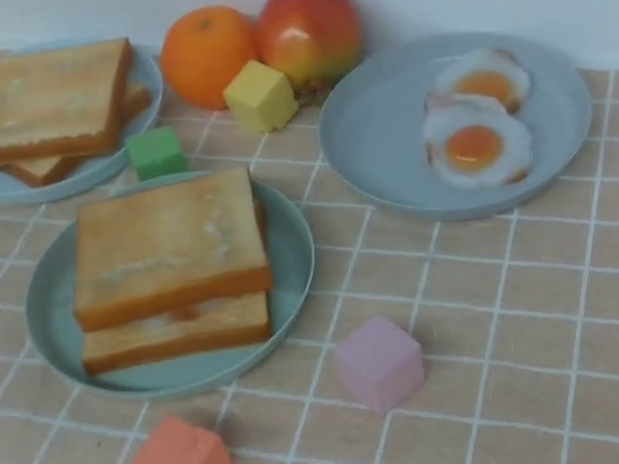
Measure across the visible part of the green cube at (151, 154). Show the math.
True size: about 3.8 cm
Edges: (129, 160), (181, 147)
Size in the image = sqrt((181 - 129)^2 + (160 - 147)^2) = 54 px
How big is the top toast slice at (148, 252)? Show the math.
True size: about 11.5 cm
Edges: (76, 270), (259, 227)
Size in the image = sqrt((259 - 76)^2 + (270 - 227)^2) = 188 px
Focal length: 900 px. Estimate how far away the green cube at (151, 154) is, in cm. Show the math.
Depth = focal length * true size / size in the image = 900 * 3.8 / 54 = 63.3 cm
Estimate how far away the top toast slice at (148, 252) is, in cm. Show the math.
Depth = focal length * true size / size in the image = 900 * 11.5 / 188 = 55.1 cm
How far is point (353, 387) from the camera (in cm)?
50.8
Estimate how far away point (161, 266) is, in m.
0.54
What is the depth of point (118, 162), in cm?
66.6
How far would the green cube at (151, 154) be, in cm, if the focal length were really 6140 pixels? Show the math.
Depth = focal length * true size / size in the image = 6140 * 3.8 / 54 = 432.1 cm
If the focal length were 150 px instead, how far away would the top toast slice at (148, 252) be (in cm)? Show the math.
Depth = focal length * true size / size in the image = 150 * 11.5 / 188 = 9.2 cm
